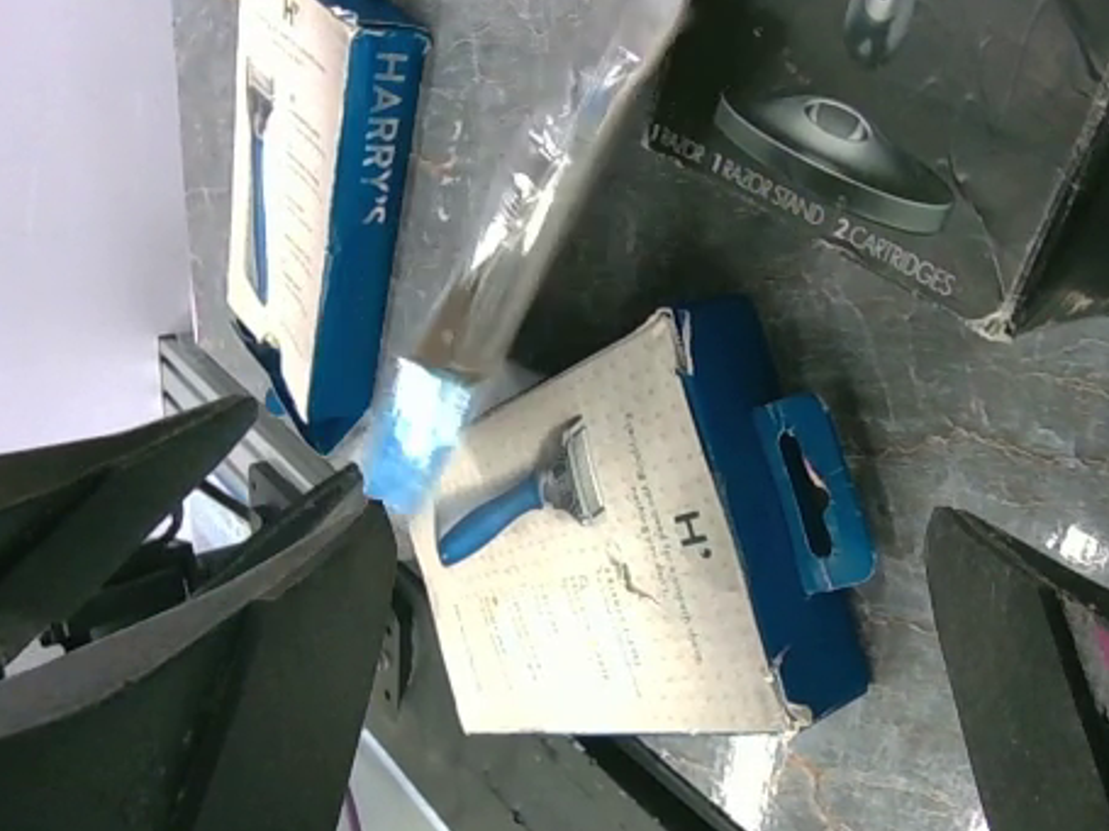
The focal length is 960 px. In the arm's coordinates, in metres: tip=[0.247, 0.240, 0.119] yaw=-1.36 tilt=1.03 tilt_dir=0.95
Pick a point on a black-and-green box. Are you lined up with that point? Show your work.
Black-and-green box: pixel (968, 30)
Spot straight below the gripper: (1006, 431)
Offset right in the image ≈ 0.018 m (measured in the arm's xy plane; from this camera angle, the point appears left of the landing spot)
Offset up in the image ≈ 0.079 m
Image right, in the arm's axes = (cos(yaw), sin(yaw)) = (cos(-1.36), sin(-1.36)) = (0.209, -0.978)
Image up, in the arm's axes = (-sin(yaw), cos(yaw)) = (0.978, 0.209)
Move = offset right · image right + offset up · image up = 0.018 · (0.209, -0.978) + 0.079 · (0.978, 0.209) = (0.081, -0.001) m
Target = tip + move = (0.247, 0.240) + (0.081, -0.001) = (0.328, 0.239) m
Length of the move = √(0.081² + (-0.001)²) = 0.081 m
Lined up (within 0.02 m)? 0.081 ≥ 0.02, so no
